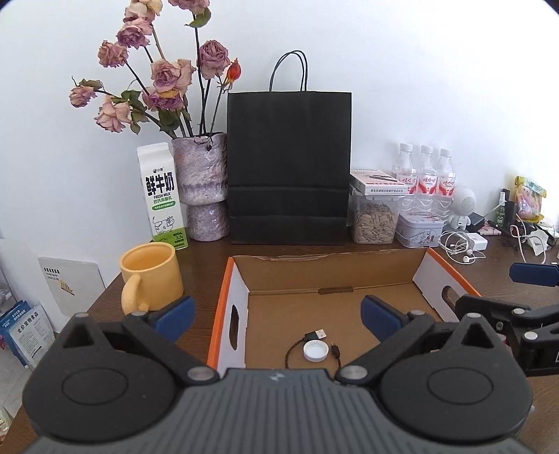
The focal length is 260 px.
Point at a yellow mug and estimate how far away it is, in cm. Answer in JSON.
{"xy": [152, 278], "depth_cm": 34.0}
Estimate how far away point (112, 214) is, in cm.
69.3
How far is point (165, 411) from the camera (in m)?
0.043
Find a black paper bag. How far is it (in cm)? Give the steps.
Pixel: (288, 140)
Endpoints: (227, 146), (350, 148)
Apparent span = √((350 - 227)² + (148 - 146)²) = 123 px
Real span ≈ 24.7 cm
Depth = focal length · real span / apparent span = 260 · 24.7 / 123 = 52.2 cm
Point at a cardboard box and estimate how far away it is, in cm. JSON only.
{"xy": [293, 297], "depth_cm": 39.8}
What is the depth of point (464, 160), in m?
0.574
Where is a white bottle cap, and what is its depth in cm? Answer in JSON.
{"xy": [315, 350], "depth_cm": 28.8}
